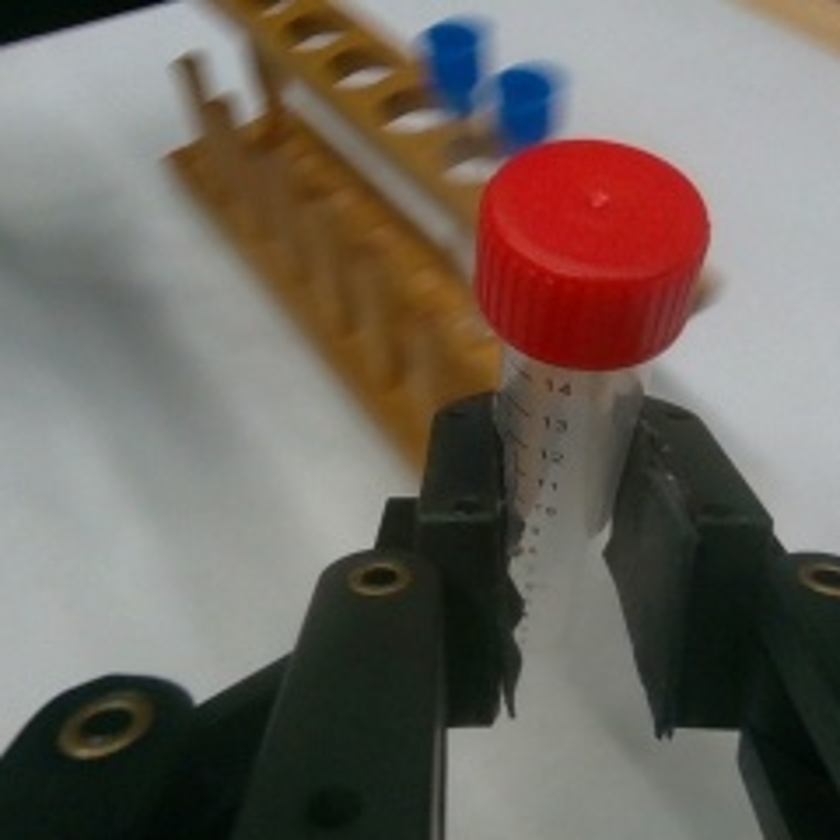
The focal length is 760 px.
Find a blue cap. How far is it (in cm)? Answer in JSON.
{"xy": [526, 82], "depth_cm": 17.1}
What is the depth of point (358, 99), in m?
0.231
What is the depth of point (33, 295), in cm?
30.1
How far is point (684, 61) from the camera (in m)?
0.409
